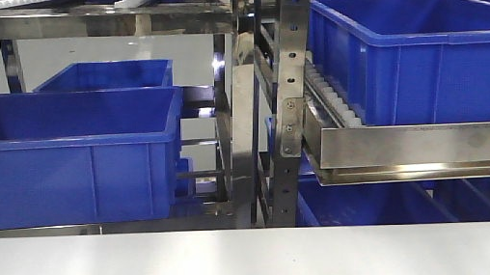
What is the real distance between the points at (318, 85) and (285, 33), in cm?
29.9
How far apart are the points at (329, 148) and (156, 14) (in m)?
0.348
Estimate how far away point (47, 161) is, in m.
0.849
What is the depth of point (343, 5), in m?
1.151
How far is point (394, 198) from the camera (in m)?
1.428
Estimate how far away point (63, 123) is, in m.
1.168
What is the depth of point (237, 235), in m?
0.786
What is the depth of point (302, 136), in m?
0.896
